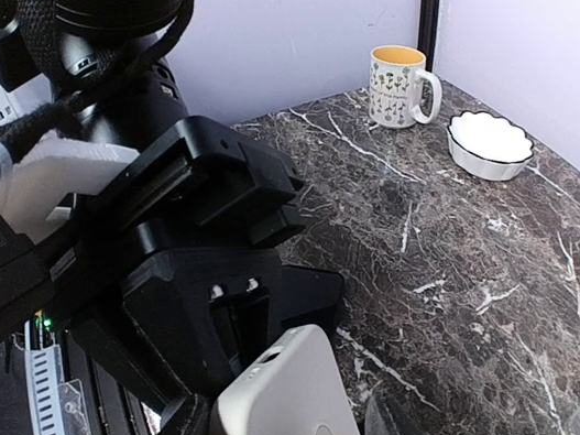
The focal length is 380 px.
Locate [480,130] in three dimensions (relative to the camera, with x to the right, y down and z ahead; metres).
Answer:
(0.304, -0.139, 0.539)

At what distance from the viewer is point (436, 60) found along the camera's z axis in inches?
30.45

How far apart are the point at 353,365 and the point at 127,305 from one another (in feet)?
0.916

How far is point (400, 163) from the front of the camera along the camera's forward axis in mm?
534

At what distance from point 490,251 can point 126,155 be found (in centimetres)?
42.5

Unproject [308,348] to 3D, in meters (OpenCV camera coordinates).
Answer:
(0.006, 0.043, 0.119)

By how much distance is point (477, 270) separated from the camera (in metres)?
0.391

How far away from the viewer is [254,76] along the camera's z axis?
64.9cm

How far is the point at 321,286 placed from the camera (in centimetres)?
38.2

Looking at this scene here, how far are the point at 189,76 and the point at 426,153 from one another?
15.91 inches

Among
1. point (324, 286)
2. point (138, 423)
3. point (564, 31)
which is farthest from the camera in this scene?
point (564, 31)

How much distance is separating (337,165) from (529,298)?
0.315 meters

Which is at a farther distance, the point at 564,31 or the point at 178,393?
the point at 564,31

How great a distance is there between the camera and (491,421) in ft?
0.893

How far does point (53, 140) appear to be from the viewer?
79 mm

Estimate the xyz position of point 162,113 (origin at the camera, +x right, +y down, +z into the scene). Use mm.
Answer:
(-46, -37, 127)

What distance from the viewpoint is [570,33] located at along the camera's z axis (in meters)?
0.449

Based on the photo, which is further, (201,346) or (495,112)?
(495,112)

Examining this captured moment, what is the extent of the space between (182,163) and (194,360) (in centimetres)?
5.3

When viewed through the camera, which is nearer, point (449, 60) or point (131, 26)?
point (131, 26)

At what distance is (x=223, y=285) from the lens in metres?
0.111

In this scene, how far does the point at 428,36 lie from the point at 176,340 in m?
0.848

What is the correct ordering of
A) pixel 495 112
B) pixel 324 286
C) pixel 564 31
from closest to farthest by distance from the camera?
pixel 324 286
pixel 564 31
pixel 495 112
